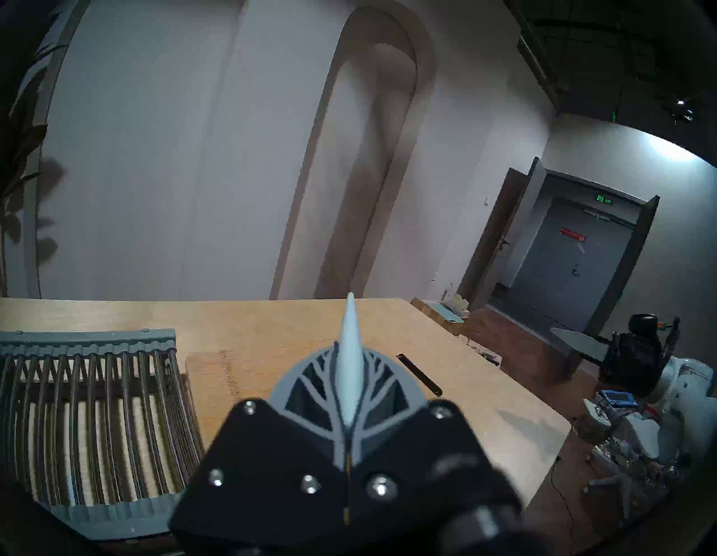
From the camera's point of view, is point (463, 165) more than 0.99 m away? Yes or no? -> Yes
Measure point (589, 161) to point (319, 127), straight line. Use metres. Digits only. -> 3.65
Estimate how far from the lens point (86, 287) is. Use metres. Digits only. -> 1.24
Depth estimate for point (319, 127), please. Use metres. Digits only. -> 1.63
